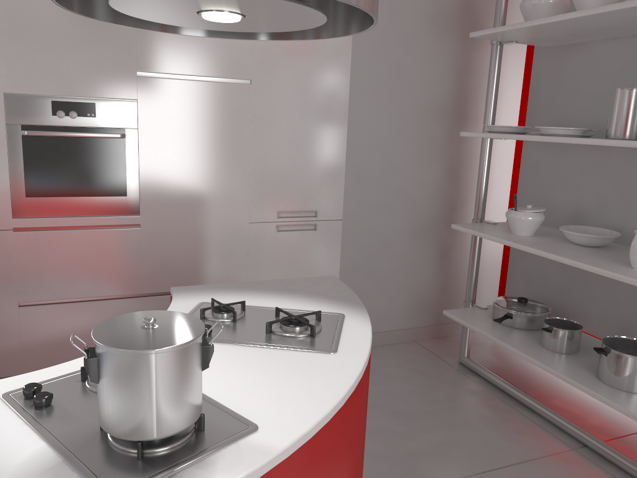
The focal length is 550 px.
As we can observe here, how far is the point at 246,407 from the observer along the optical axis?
43.6 inches

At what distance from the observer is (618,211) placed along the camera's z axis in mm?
2778

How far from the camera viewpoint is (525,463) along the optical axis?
2460 mm

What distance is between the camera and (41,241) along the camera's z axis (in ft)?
9.12

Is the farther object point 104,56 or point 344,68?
point 344,68

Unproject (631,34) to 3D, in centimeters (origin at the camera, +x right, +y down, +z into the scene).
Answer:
(147, -96, 260)

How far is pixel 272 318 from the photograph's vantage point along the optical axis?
63.0 inches

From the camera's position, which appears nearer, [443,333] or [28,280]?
[28,280]

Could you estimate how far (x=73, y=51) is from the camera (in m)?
2.66

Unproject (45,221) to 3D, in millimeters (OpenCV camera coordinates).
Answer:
(-1372, -89, 2767)

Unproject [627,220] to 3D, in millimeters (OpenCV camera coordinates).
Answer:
(1533, -94, 2733)

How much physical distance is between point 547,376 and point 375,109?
6.33ft

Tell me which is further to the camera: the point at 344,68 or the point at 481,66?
the point at 481,66

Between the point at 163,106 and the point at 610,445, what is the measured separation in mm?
2715

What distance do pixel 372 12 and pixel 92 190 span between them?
86.1 inches

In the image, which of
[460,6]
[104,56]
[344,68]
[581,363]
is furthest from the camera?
[460,6]

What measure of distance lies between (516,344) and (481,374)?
606 mm

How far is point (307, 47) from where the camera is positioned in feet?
10.2

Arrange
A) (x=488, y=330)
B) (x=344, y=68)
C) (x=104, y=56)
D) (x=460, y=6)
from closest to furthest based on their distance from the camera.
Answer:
(x=104, y=56) → (x=488, y=330) → (x=344, y=68) → (x=460, y=6)

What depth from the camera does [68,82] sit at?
268cm

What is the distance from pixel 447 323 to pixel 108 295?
7.48 ft

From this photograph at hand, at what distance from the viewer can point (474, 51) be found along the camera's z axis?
3.54 metres

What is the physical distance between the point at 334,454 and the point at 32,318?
7.39 feet
